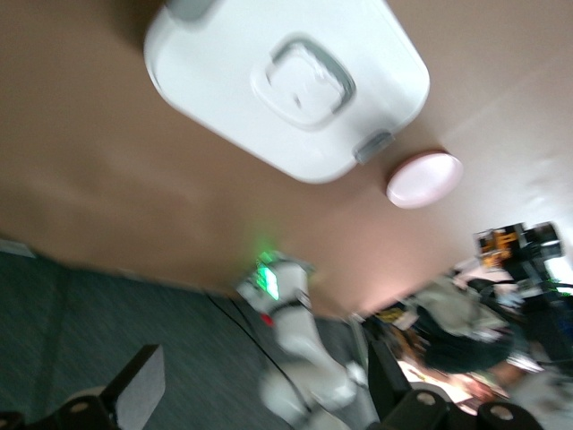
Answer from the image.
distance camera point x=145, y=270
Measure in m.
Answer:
0.927 metres or so.
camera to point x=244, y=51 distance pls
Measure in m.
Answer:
0.375 metres, roughly.
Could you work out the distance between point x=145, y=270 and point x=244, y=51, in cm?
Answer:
Roughly 72.3 centimetres.
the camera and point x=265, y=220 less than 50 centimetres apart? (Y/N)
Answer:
N
